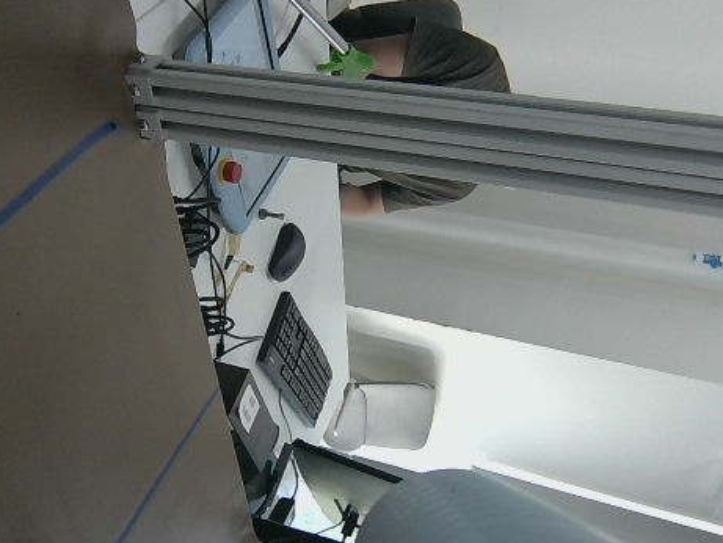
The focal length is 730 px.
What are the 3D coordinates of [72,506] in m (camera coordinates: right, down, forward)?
(-0.257, 0.209, 0.628)

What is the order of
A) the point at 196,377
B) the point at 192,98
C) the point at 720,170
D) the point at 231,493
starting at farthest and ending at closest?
the point at 231,493 > the point at 196,377 > the point at 192,98 > the point at 720,170

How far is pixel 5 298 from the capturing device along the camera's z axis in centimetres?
50.0

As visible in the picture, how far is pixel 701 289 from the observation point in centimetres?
246.1

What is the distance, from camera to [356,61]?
3.904 feet

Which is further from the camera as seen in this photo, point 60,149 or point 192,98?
point 192,98

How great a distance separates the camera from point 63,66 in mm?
517

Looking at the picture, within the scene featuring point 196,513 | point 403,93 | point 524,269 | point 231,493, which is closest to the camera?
point 403,93

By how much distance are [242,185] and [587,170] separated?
0.592 metres

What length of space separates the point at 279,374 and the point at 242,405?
28.1 centimetres

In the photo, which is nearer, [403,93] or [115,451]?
[403,93]

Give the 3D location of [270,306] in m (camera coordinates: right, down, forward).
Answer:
(-0.161, 0.062, 1.277)

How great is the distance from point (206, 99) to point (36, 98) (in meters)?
0.130

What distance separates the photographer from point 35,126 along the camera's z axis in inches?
19.67

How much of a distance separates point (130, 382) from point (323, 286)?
0.873 m

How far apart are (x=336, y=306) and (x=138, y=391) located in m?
0.975

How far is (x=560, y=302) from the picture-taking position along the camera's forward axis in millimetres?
2490

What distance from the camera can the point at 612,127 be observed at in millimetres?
490

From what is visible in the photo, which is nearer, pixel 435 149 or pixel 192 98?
pixel 435 149

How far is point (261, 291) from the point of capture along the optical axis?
1.218m

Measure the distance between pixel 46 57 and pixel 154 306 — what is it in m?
0.271

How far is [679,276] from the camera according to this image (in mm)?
2455

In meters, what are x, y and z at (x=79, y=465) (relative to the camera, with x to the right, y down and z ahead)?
(-0.249, 0.171, 0.624)
